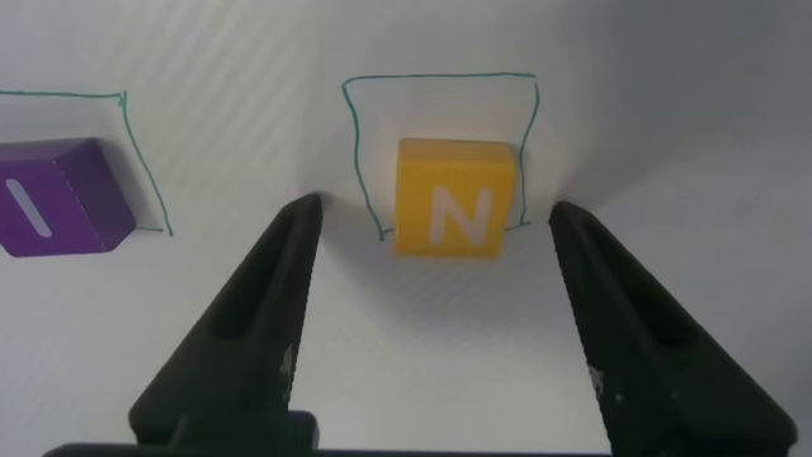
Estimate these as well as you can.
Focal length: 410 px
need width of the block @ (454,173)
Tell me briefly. Roughly 0.030m.
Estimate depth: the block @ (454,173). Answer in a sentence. The depth is 0.103m.
